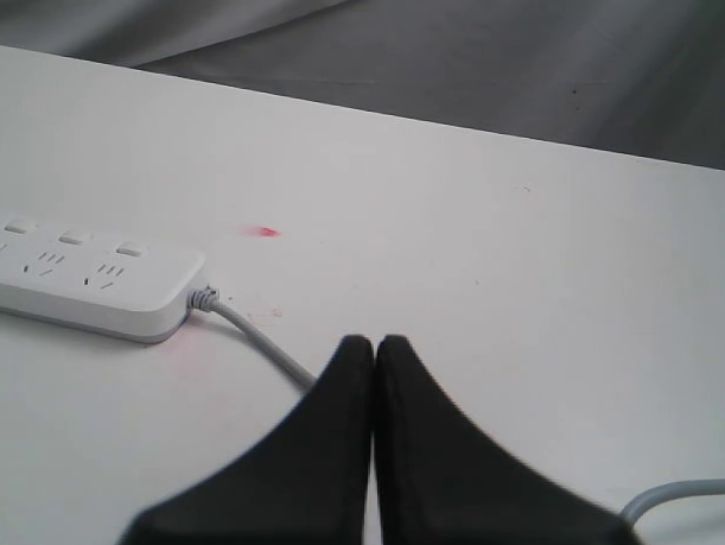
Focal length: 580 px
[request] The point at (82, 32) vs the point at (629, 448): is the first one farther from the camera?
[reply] Yes
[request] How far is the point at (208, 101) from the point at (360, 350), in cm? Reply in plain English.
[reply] The distance of the point at (208, 101) from the point at (360, 350) is about 64.4 cm.
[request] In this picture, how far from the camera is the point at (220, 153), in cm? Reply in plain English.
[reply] Along the camera's viewing axis, the point at (220, 153) is 58.1 cm out.
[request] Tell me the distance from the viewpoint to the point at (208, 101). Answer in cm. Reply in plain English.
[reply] The range from the camera to the point at (208, 101) is 68.8 cm.
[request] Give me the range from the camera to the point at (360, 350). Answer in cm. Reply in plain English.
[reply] Measured from the camera, the point at (360, 350) is 10.9 cm away.
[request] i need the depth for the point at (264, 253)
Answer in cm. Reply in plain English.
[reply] In this image, the depth of the point at (264, 253) is roughly 45.3 cm.
